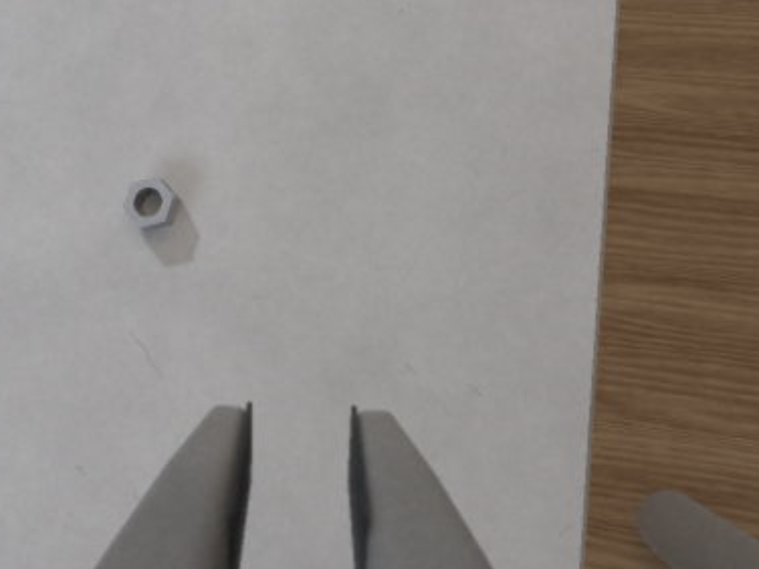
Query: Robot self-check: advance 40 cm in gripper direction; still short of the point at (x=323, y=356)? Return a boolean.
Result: false
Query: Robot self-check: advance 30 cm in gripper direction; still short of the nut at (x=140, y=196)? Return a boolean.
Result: false
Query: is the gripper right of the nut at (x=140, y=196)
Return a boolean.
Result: true
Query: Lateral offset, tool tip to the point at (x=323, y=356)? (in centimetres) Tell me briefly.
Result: Roughly 0.7 cm right.
